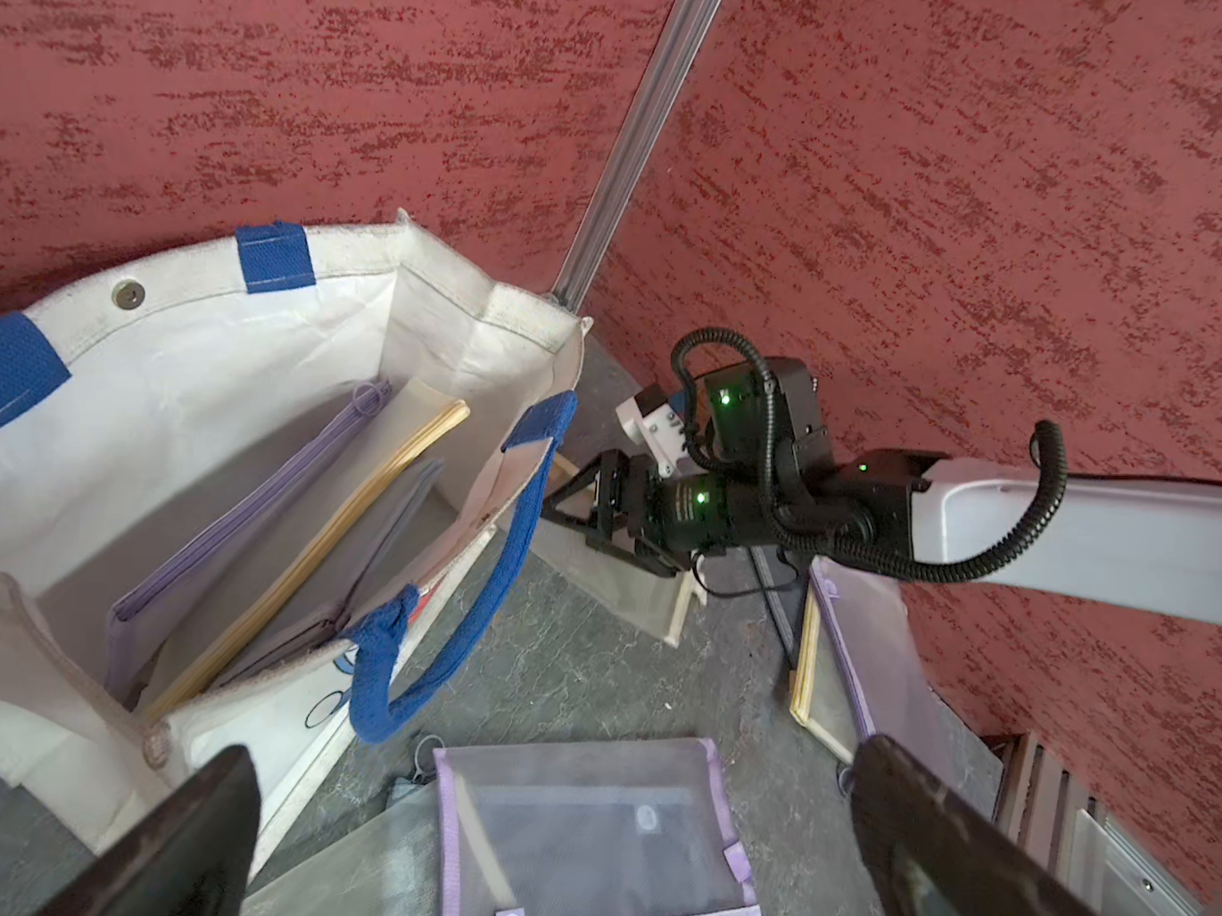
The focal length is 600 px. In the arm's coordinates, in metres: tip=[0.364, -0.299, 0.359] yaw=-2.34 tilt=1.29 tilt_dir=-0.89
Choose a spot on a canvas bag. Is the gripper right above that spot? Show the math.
Canvas bag: at (103, 408)
Where the gripper would land: below the image
Gap right in the image ≈ -0.175 m
Gap up in the image ≈ 0.191 m
Image right, in the arm's axes = (cos(yaw), sin(yaw)) = (cos(-2.34), sin(-2.34)) = (-0.696, -0.718)
Image up, in the arm's axes = (-sin(yaw), cos(yaw)) = (0.718, -0.696)
Move = gap right × image right + gap up × image up = -0.175 × (-0.696, -0.718) + 0.191 × (0.718, -0.696) = (0.259, -0.007) m
Target = tip + move = (0.364, -0.299) + (0.259, -0.007) = (0.623, -0.306) m
Distance to move = √(0.259² + (-0.007)²) = 0.259 m
Lined up (within 0.02 m)? 0.259 ≥ 0.02, so no
